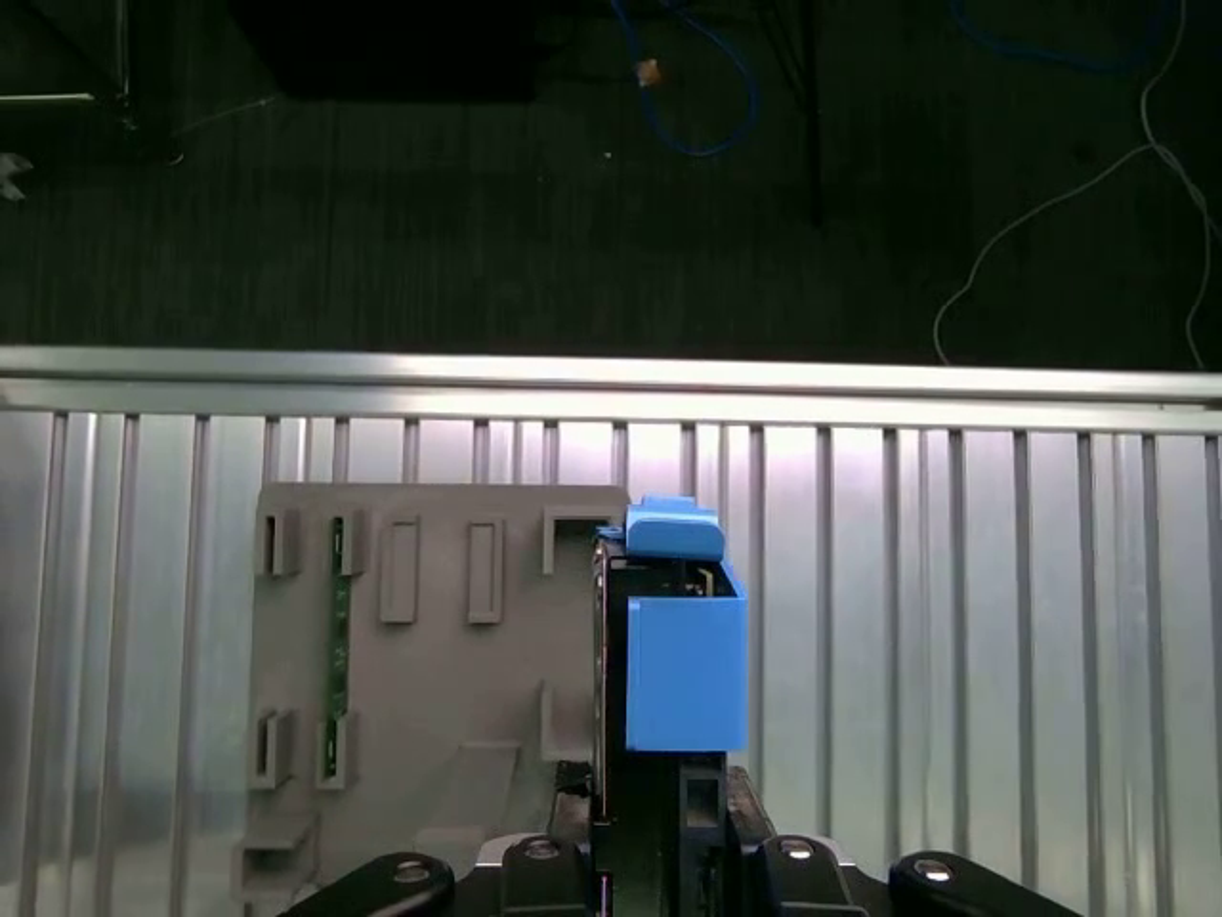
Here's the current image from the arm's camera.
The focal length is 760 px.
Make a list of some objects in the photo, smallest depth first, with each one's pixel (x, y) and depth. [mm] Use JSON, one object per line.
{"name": "green circuit board", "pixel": [337, 677], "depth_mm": 396}
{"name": "gray plastic board", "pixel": [422, 656], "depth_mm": 412}
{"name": "blue cable", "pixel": [1007, 48], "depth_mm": 1318}

